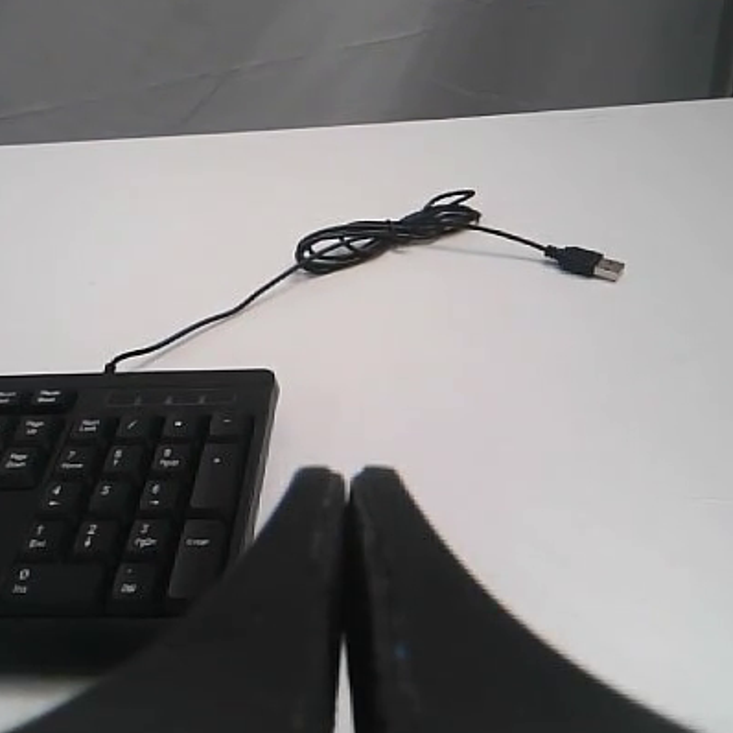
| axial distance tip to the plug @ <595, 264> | 35.7 cm. |
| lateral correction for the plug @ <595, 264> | Right. |
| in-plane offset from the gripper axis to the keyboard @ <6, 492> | 12.5 cm to the left, 10.9 cm down. |
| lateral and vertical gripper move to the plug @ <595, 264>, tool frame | 14.0 cm to the right, 6.3 cm down. |
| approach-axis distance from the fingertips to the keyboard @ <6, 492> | 20.7 cm. |
